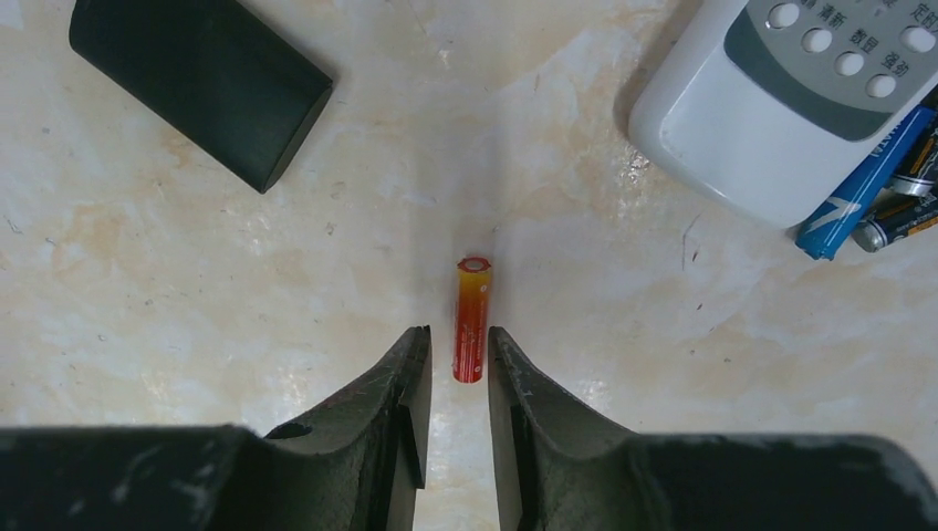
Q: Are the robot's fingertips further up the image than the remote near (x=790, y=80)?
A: no
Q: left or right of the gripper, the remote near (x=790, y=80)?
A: right
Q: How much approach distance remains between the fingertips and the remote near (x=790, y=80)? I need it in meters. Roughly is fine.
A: 0.02
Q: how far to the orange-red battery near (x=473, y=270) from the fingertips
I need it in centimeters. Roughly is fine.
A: 2
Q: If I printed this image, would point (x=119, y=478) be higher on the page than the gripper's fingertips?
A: no
